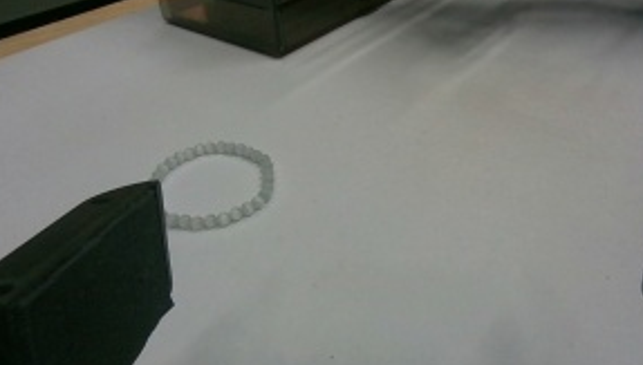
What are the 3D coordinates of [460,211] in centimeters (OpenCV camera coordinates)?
(6.3, 1.3, 21.6)

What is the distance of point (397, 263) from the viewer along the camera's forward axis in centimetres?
19.5

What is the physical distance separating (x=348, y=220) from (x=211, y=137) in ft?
0.341

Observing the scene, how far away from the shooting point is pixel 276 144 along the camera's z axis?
268 millimetres

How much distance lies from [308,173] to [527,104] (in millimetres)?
144

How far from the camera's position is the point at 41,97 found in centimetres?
32.5

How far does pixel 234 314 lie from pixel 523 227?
126mm

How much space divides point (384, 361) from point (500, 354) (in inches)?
1.56

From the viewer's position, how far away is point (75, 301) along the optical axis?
0.065 metres

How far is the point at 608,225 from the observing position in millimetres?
203

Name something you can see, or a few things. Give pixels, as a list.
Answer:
- bead bracelet (218,184)

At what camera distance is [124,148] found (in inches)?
10.74

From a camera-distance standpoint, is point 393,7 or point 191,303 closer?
point 191,303

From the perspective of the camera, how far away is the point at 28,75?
354mm

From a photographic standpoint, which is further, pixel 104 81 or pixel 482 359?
pixel 104 81

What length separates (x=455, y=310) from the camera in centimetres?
17.6

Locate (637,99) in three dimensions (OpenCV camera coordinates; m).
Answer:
(0.195, -0.051, 0.284)

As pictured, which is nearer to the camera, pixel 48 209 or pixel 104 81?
pixel 48 209
